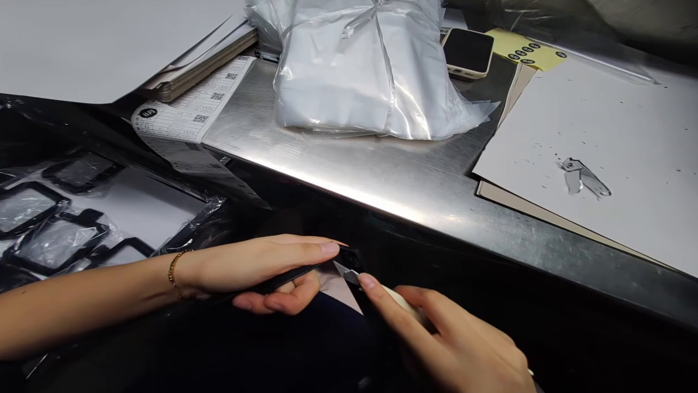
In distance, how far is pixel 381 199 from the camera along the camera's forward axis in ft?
0.655

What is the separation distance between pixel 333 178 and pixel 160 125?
208mm

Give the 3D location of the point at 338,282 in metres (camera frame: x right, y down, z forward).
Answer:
(-0.025, 0.249, 0.426)

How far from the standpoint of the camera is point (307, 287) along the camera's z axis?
0.127 meters

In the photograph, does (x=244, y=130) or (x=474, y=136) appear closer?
(x=244, y=130)

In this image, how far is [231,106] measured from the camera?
7.49 inches

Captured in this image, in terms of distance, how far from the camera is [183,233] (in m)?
0.227

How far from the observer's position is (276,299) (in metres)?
0.109

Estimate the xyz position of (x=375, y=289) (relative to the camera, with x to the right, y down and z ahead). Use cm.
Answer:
(1.6, 8.5, 14.2)

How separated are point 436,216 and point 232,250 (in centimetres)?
18.7

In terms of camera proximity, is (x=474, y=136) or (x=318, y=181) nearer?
(x=318, y=181)

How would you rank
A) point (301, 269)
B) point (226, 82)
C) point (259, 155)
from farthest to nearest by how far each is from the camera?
point (226, 82) → point (259, 155) → point (301, 269)

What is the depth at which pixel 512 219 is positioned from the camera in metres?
0.234

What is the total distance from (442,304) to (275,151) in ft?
0.683

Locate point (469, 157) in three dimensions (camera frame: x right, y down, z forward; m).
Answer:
(0.131, -0.061, 0.252)

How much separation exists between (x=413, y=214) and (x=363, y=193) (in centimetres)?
5.4

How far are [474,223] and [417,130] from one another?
137 mm

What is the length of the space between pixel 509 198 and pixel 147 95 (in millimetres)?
428

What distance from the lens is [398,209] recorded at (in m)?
0.201

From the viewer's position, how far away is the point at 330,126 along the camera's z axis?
198 millimetres

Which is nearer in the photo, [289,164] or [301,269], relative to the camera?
[301,269]

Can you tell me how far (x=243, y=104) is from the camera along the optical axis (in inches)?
7.71

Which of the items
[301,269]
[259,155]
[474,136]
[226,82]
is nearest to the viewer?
[301,269]
